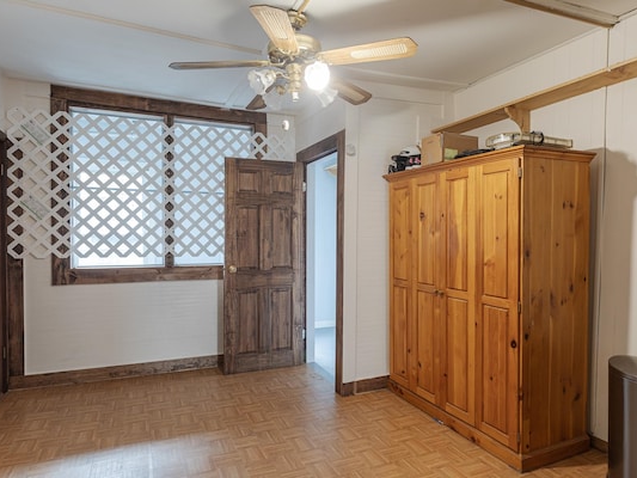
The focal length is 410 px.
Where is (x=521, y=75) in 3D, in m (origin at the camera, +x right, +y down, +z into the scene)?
(1.35, -1.09, 2.77)

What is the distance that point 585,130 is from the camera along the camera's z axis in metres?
2.39

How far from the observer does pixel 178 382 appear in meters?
3.38

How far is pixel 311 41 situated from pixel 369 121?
1342 mm

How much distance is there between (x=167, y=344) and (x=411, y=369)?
2.11m

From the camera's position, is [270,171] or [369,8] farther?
[270,171]

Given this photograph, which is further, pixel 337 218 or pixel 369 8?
pixel 337 218

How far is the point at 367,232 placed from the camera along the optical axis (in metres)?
3.20

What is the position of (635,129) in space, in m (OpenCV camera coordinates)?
(1.64, -0.57, 2.16)

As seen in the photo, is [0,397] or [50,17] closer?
[50,17]

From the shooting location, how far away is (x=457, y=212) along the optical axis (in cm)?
253

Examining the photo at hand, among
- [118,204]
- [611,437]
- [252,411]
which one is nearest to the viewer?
[611,437]

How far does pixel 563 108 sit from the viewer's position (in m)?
2.51

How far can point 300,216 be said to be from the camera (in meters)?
3.85

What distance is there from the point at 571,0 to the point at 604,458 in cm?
237

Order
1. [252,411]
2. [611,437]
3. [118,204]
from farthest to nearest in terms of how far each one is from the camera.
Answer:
[118,204], [252,411], [611,437]

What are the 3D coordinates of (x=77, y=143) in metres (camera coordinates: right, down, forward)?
(-1.96, -0.77, 3.33)

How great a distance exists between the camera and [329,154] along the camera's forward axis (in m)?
3.44

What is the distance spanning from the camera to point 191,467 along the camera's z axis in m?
2.15

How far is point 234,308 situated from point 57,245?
1.48 m

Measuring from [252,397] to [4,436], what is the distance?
5.00ft

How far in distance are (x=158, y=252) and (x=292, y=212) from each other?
1.23 metres

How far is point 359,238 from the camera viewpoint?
10.4ft
